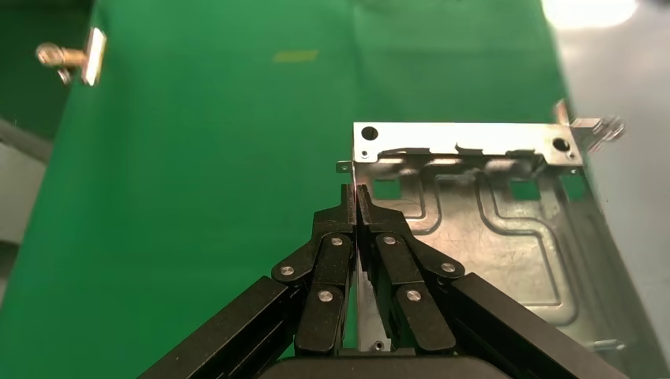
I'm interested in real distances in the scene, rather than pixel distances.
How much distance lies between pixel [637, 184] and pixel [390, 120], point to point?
288 millimeters
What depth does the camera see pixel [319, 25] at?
449 millimeters
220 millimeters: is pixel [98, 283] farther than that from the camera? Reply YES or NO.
YES
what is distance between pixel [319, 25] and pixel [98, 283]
392 millimeters
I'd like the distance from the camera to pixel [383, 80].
421 millimeters
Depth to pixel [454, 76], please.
425 millimeters
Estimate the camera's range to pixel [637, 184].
387 millimeters
